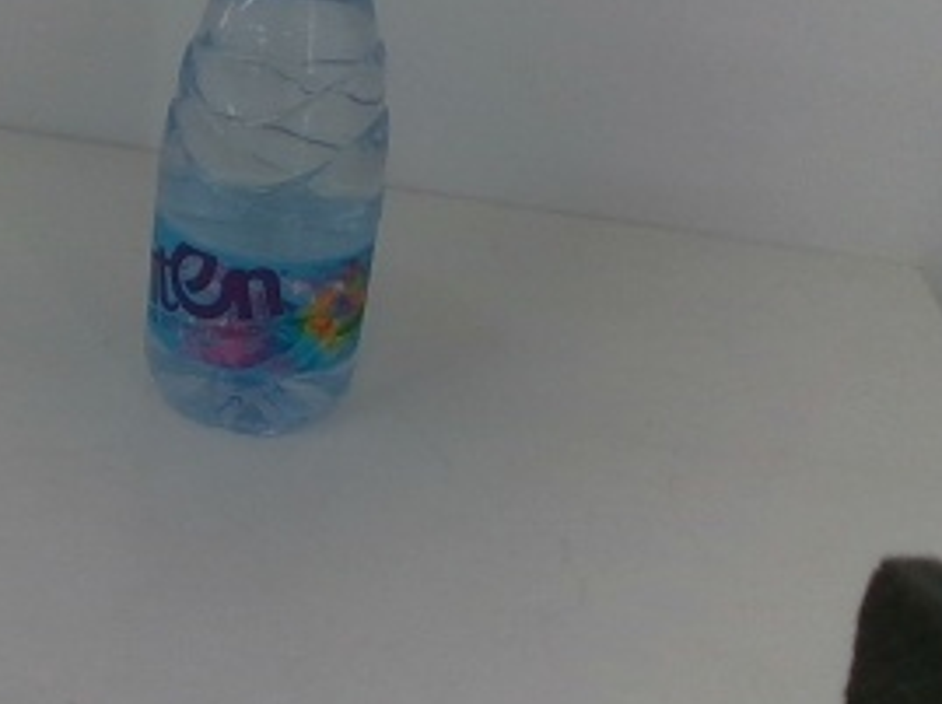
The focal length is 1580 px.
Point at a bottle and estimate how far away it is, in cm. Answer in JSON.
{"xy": [274, 127], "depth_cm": 42.3}
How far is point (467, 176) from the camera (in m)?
0.65
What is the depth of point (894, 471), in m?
0.51
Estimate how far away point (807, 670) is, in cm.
41.7
